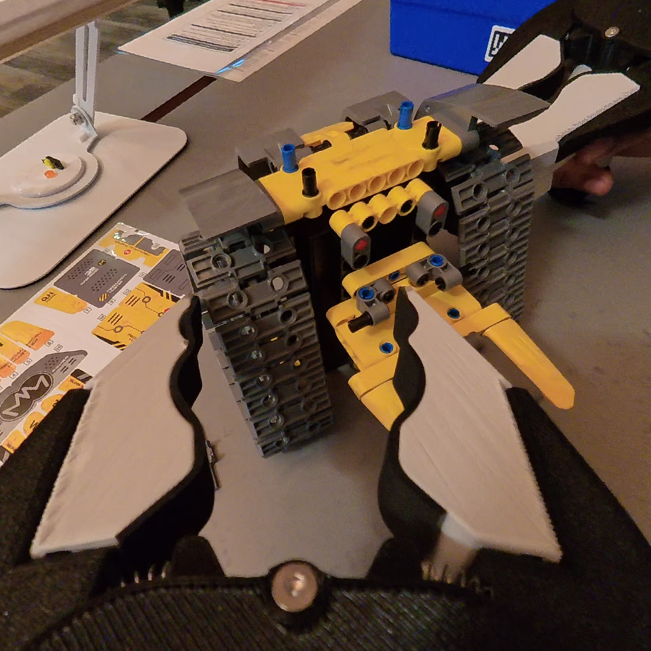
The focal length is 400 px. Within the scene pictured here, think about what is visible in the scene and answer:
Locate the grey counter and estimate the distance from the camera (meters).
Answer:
[595,375], 0.227 meters

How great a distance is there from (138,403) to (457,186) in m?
0.139

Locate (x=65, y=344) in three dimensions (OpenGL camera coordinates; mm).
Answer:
(-172, -12, -248)

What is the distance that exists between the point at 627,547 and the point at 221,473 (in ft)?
0.571

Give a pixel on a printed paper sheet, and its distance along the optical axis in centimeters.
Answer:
[238, 23], 55.1 centimeters

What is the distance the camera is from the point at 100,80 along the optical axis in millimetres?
473

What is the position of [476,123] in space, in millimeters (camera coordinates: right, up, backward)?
(56, 76, -155)

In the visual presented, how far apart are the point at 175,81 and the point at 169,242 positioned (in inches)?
10.96

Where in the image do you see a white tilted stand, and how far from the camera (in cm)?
[34, 212], 32.2 cm

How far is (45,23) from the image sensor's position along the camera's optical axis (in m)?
0.224

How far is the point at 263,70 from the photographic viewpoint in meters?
0.467

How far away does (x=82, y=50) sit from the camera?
310mm

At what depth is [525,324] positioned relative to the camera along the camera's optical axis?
0.249m

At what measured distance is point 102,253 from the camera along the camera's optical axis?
297 millimetres

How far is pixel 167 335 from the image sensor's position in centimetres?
10.6

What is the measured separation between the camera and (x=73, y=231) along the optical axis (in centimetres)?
30.8
